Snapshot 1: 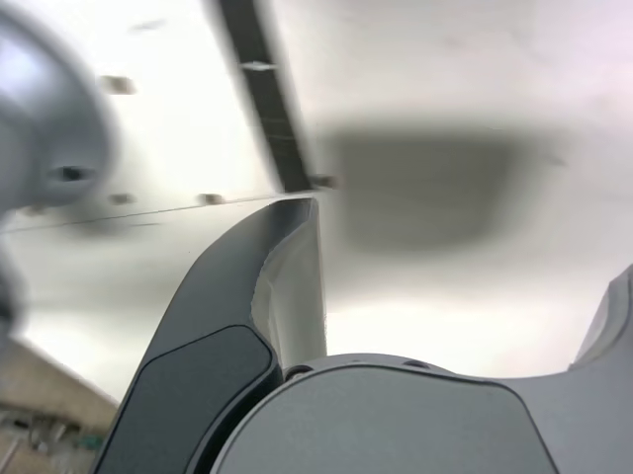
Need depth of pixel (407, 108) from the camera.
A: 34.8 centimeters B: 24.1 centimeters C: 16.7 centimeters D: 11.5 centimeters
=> C: 16.7 centimeters
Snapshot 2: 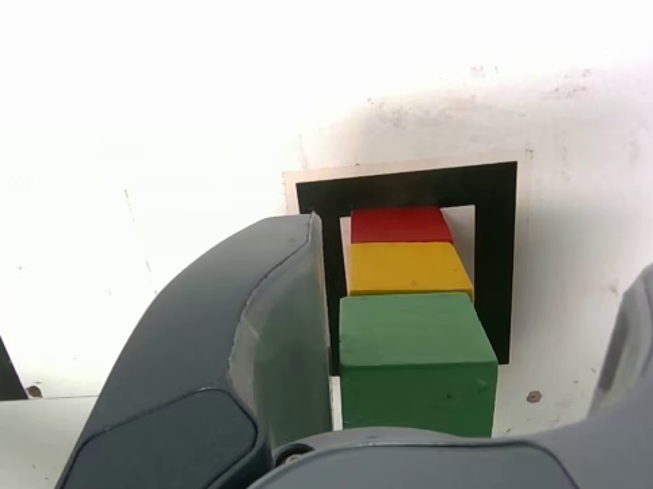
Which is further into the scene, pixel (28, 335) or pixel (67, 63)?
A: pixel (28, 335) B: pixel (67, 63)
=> A: pixel (28, 335)
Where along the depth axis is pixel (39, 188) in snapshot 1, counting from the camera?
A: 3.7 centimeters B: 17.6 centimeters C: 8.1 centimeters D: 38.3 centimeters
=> B: 17.6 centimeters
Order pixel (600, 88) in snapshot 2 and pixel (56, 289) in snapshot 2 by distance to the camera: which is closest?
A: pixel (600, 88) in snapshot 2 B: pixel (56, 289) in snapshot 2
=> A: pixel (600, 88) in snapshot 2
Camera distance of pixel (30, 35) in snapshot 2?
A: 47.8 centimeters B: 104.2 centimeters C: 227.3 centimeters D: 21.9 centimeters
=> D: 21.9 centimeters
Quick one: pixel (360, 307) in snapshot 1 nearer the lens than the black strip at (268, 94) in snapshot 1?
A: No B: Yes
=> A: No
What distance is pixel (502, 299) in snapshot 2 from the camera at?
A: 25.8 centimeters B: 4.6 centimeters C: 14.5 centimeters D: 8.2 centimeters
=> A: 25.8 centimeters
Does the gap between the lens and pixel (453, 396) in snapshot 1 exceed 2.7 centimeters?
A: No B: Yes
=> B: Yes
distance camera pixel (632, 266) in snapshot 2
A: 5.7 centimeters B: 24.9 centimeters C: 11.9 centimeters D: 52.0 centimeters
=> B: 24.9 centimeters
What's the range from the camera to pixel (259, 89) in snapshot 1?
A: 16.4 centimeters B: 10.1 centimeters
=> A: 16.4 centimeters
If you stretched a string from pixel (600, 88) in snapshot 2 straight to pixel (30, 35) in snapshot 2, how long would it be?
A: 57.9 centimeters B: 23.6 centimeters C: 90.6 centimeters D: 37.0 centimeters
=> B: 23.6 centimeters
